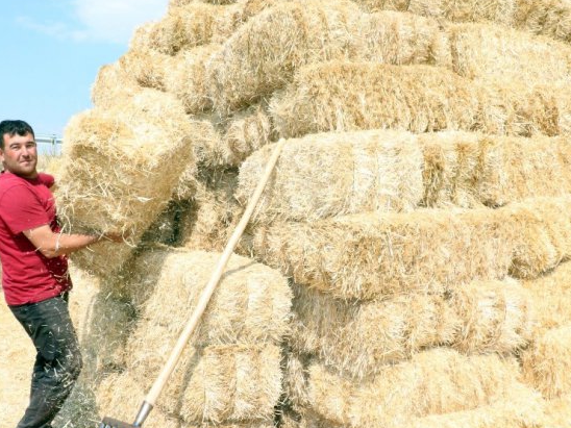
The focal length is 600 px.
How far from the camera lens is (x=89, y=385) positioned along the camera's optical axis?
5618 millimetres

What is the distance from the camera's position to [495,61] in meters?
5.99

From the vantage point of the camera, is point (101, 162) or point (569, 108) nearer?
point (101, 162)

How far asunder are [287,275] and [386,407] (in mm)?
1205

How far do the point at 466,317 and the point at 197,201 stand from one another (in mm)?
2846

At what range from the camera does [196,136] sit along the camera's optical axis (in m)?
5.76

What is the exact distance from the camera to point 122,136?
13.6ft

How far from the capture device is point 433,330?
4.24 m

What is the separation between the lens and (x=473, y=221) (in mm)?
4536

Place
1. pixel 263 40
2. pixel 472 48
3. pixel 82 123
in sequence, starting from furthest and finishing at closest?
pixel 472 48, pixel 263 40, pixel 82 123

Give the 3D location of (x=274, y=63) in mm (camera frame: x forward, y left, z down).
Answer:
(4807, 88, -1198)

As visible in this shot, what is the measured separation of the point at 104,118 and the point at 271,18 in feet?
5.14

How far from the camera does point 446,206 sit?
4.78m

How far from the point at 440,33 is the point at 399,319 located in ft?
10.1

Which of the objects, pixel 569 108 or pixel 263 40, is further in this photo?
pixel 569 108

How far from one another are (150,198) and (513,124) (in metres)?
3.31

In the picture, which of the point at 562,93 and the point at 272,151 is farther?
the point at 562,93

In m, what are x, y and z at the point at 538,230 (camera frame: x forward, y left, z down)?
(5.01, -2.09, 0.14)

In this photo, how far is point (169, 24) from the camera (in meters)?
6.76

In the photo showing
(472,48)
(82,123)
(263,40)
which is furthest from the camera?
(472,48)

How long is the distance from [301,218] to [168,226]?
6.72 ft

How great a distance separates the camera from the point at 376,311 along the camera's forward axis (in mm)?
4057

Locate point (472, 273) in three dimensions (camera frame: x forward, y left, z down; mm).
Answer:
(4530, -1406, 447)
